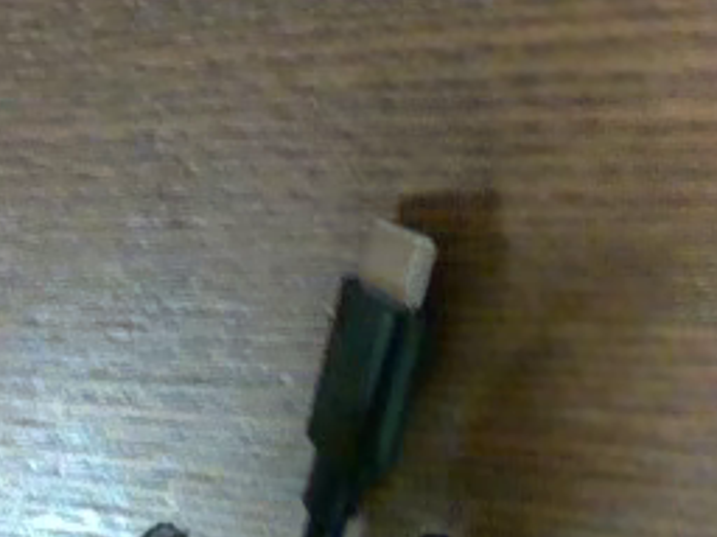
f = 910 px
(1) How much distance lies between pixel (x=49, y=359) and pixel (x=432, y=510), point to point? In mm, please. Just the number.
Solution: 54
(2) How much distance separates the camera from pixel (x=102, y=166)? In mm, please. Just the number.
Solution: 109
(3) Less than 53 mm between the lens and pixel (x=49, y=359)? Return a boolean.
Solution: false
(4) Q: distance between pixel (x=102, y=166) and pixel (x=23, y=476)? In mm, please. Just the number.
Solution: 47
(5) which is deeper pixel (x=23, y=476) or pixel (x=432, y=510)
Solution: pixel (x=23, y=476)
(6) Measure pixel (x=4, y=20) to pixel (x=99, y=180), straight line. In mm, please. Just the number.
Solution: 23
